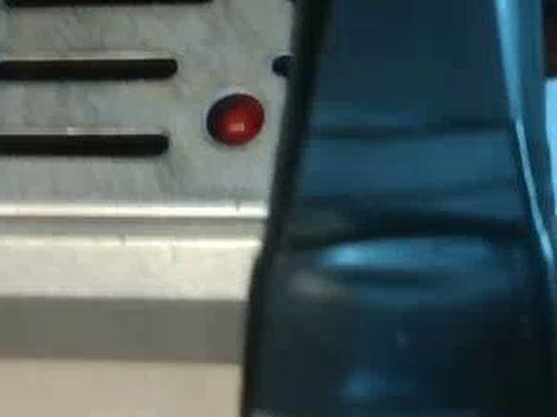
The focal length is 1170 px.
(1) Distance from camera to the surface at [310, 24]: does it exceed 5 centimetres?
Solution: Yes
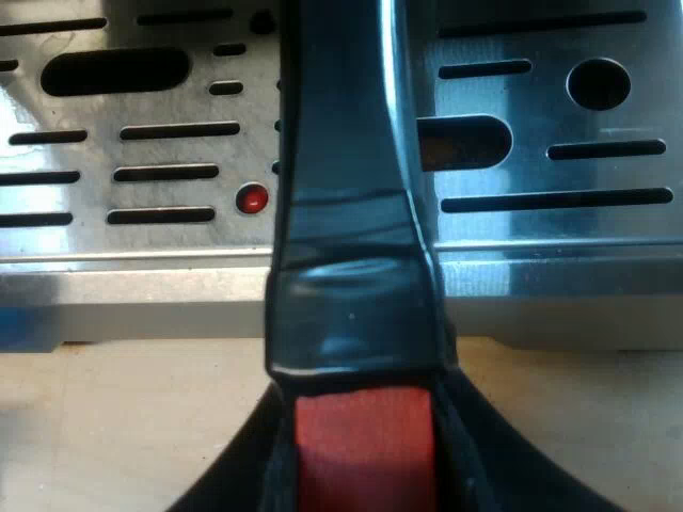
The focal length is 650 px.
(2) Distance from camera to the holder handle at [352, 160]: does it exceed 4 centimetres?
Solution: Yes
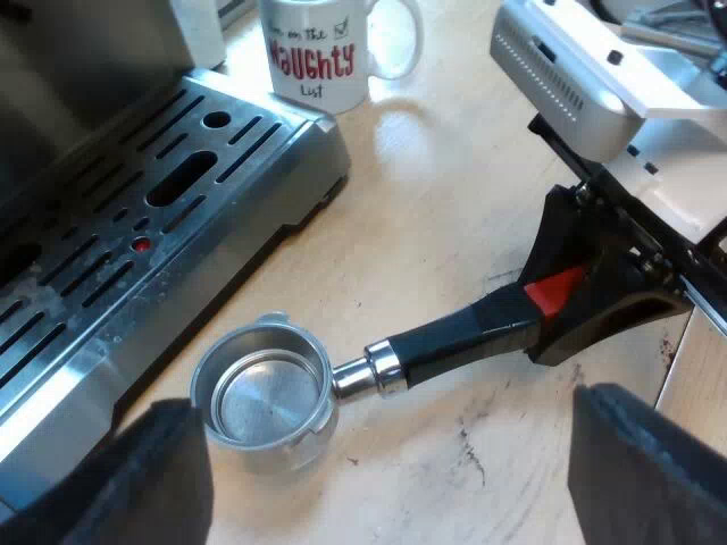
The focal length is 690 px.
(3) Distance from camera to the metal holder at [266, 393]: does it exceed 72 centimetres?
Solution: No
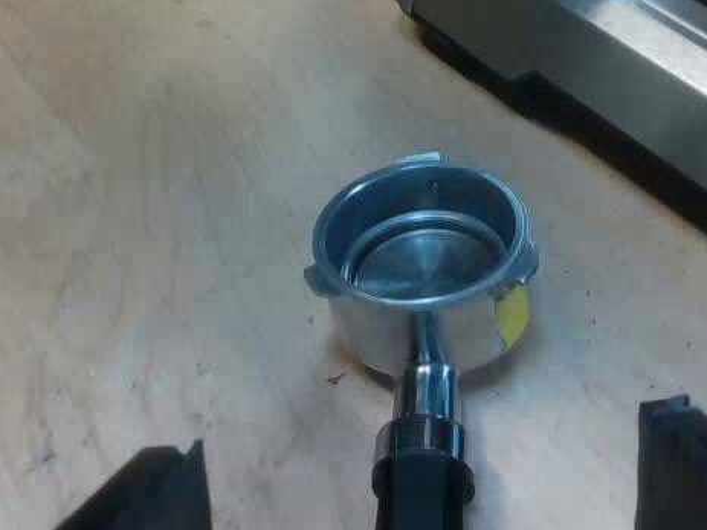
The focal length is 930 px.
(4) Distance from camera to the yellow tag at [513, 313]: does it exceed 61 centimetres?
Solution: No
